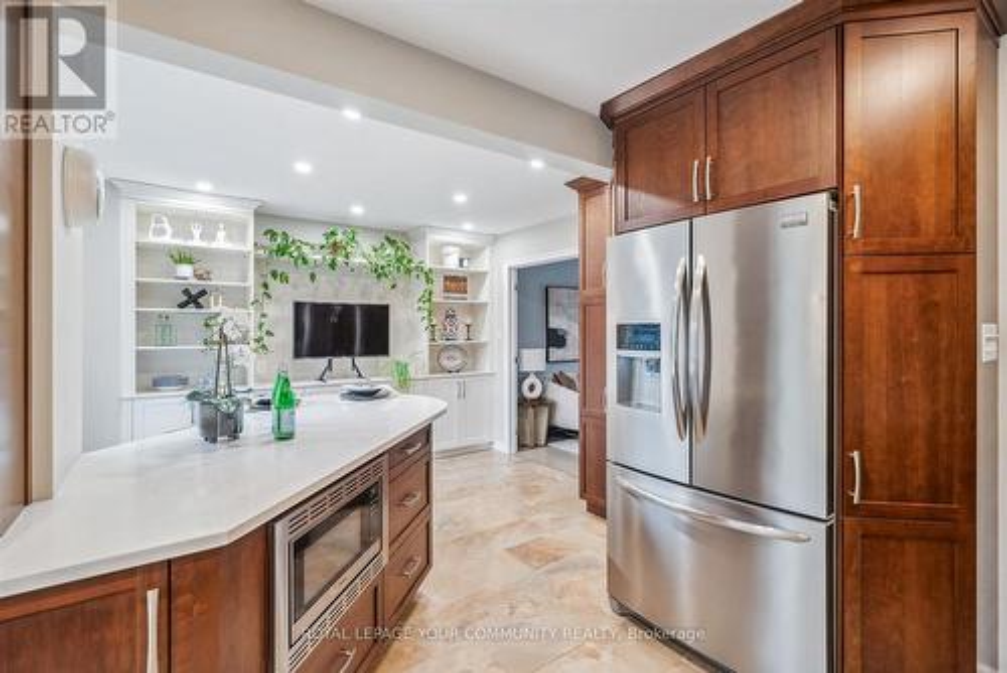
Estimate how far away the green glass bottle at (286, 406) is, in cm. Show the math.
Edge pixels: (284, 371), (284, 440)
Physical size ~ 28.1 cm
Size in the image = 440 - 371 = 69 px
Focal length ~ 470 px
Distance from the camera = focal length * physical size / size in the image = 470 * 28.1 / 69 = 191.4 cm
